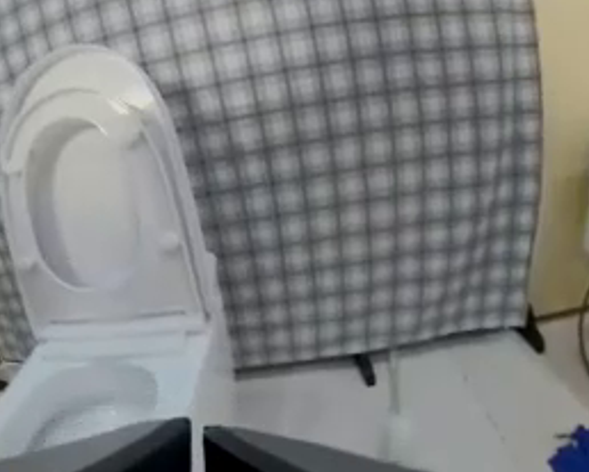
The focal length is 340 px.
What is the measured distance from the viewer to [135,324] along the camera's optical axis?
0.570 meters

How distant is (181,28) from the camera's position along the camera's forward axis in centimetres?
65.9

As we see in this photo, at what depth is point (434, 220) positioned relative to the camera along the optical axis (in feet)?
3.004

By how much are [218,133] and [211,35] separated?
0.217 meters

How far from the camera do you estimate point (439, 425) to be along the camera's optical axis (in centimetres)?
83.0

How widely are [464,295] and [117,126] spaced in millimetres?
1001

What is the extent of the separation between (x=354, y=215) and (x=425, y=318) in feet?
1.324

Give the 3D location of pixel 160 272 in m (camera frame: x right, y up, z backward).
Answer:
(-0.228, -0.063, -0.560)

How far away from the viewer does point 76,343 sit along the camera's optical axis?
21.46 inches

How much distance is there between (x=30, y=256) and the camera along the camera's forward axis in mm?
517

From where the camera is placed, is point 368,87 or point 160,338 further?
point 368,87

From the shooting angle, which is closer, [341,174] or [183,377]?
[183,377]

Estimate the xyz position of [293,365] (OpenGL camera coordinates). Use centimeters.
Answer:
(0.8, -41.3, -107.3)

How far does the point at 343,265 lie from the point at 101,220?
61.2 centimetres

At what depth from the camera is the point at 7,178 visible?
48.8 cm

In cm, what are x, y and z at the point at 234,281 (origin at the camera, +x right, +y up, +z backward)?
(-15.7, -12.1, -89.9)

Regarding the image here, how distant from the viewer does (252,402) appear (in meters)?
0.940

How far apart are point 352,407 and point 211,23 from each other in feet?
3.323

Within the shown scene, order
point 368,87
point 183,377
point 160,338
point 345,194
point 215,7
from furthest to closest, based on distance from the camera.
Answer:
point 345,194 → point 368,87 → point 215,7 → point 160,338 → point 183,377

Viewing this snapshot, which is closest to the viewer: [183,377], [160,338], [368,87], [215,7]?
[183,377]

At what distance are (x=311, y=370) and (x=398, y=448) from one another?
0.376 metres

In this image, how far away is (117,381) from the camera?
1.772 ft

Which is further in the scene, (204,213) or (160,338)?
(204,213)
